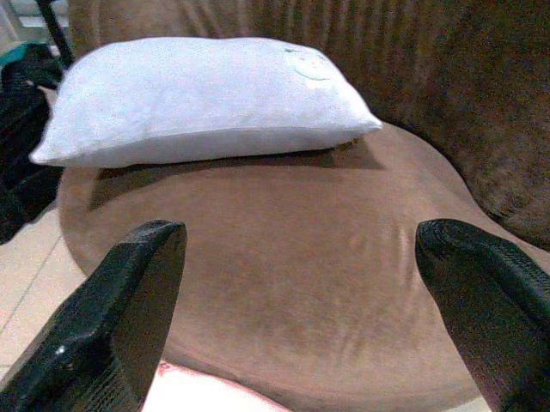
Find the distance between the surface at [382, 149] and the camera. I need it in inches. The surface at [382, 149] sits about 22.4 inches away.
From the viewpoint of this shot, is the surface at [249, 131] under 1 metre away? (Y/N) Y
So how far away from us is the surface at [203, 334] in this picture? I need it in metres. I'd estimate 0.373 metres.
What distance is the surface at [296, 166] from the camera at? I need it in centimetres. Somewhere near 50.8 centimetres.
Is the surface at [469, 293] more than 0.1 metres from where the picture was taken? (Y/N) N
